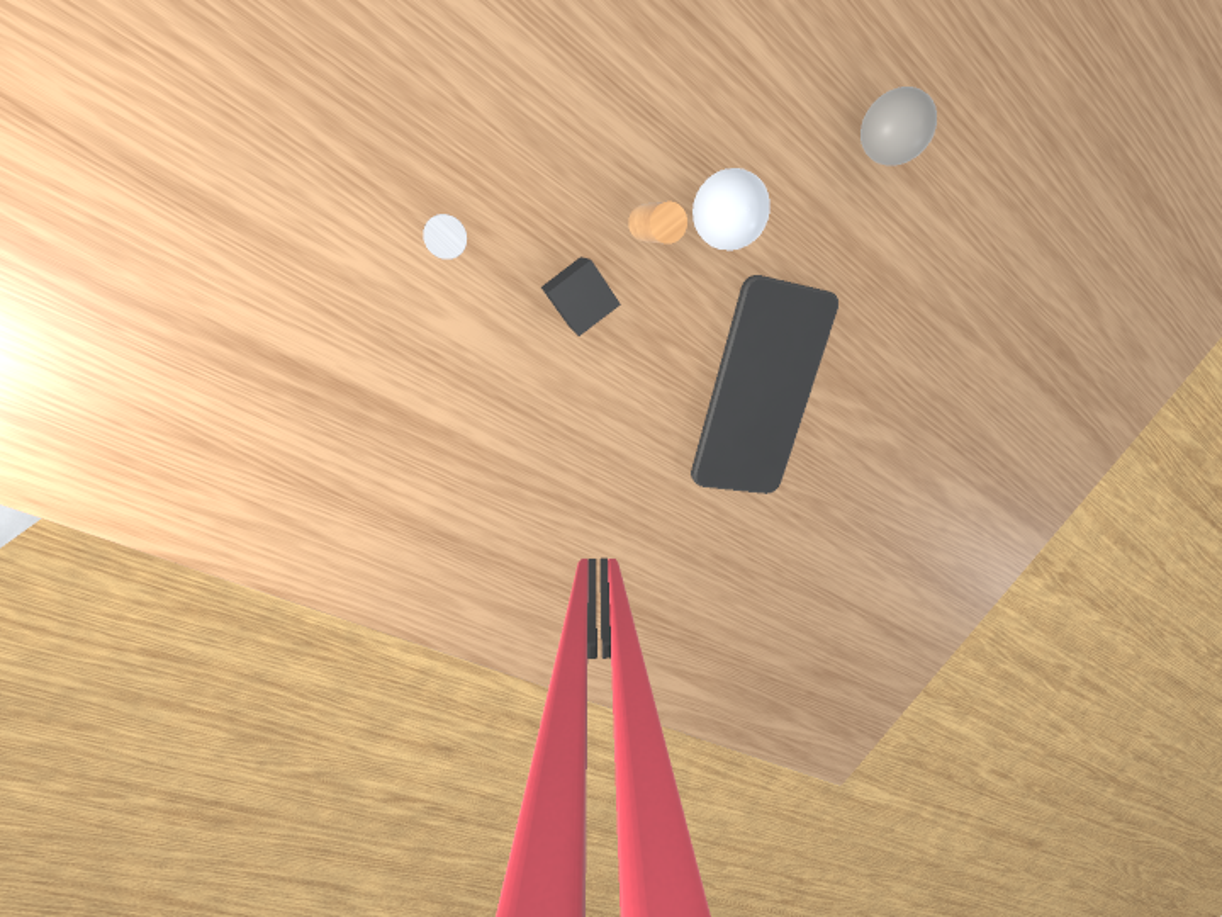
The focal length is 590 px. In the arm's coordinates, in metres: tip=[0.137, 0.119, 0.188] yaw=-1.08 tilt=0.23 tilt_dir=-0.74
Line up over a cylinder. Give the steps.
Cylinder: at (657, 223)
Where the gripper would land: (509, 355)
Error right in the image: about 0.078 m
Error up in the image: about 0.073 m
Image right, in the arm's axes = (cos(yaw), sin(yaw)) = (cos(-1.08), sin(-1.08)) = (0.471, -0.882)
Image up, in the arm's axes = (-sin(yaw), cos(yaw)) = (0.882, 0.471)
Move = error right * image right + error up * image up = 0.078 * (0.471, -0.882) + 0.073 * (0.882, 0.471) = (0.101, -0.034) m
New position = tip + move = (0.137, 0.119) + (0.101, -0.034) = (0.238, 0.085) m
Length of the move = sqrt(0.101^2 + (-0.034)^2) = 0.107 m
Lined up before the move (within 0.02 m)? 0.107 >= 0.02, so no
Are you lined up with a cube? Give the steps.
Cube: at (581, 296)
Where the gripper would land: (509, 355)
Error right in the image: about 0.039 m
Error up in the image: about 0.036 m
Image right, in the arm's axes = (cos(yaw), sin(yaw)) = (cos(-1.08), sin(-1.08)) = (0.471, -0.882)
Image up, in the arm's axes = (-sin(yaw), cos(yaw)) = (0.882, 0.471)
Move = error right * image right + error up * image up = 0.039 * (0.471, -0.882) + 0.036 * (0.882, 0.471) = (0.050, -0.017) m
New position = tip + move = (0.137, 0.119) + (0.050, -0.017) = (0.187, 0.102) m
Length of the move = sqrt(0.050^2 + (-0.017)^2) = 0.053 m
Lined up (within 0.02 m)? 0.053 >= 0.02, so no
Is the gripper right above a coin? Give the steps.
Coin: at (445, 236)
Where the gripper would land: (509, 355)
Error right in the image: about -0.031 m
Error up in the image: about 0.067 m
Image right, in the arm's axes = (cos(yaw), sin(yaw)) = (cos(-1.08), sin(-1.08)) = (0.471, -0.882)
Image up, in the arm's axes = (-sin(yaw), cos(yaw)) = (0.882, 0.471)
Move = error right * image right + error up * image up = -0.031 * (0.471, -0.882) + 0.067 * (0.882, 0.471) = (0.044, 0.059) m
New position = tip + move = (0.137, 0.119) + (0.044, 0.059) = (0.181, 0.178) m
Length of the move = sqrt(0.044^2 + 0.059^2) = 0.074 m
Lined up (within 0.02 m)? 0.074 >= 0.02, so no
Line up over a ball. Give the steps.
Ball: at (732, 209)
Where the gripper would land: (509, 355)
Error right in the image: about 0.119 m
Error up in the image: about 0.080 m
Image right, in the arm's axes = (cos(yaw), sin(yaw)) = (cos(-1.08), sin(-1.08)) = (0.471, -0.882)
Image up, in the arm's axes = (-sin(yaw), cos(yaw)) = (0.882, 0.471)
Move = error right * image right + error up * image up = 0.119 * (0.471, -0.882) + 0.080 * (0.882, 0.471) = (0.127, -0.067) m
New position = tip + move = (0.137, 0.119) + (0.127, -0.067) = (0.264, 0.052) m
Length of the move = sqrt(0.127^2 + (-0.067)^2) = 0.144 m
Lined up before the move (within 0.02 m)? 0.144 >= 0.02, so no
